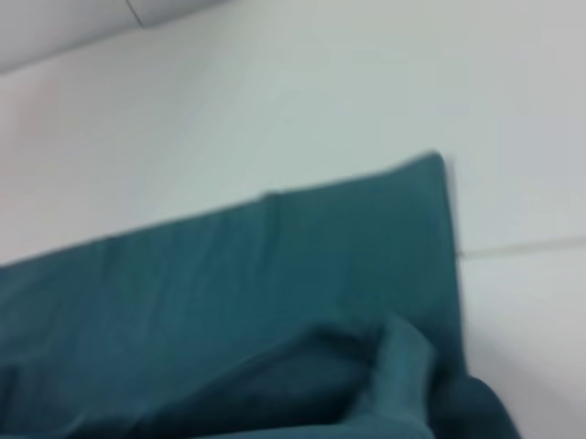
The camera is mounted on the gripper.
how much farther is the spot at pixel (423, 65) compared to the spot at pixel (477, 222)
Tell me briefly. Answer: The spot at pixel (423, 65) sits 167 mm further back.
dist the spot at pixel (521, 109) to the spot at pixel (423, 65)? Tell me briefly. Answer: approx 137 mm
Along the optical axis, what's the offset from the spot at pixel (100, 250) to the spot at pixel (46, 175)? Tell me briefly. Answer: 195 mm, approximately.
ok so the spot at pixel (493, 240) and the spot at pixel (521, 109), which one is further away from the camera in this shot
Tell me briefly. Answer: The spot at pixel (521, 109), by depth.
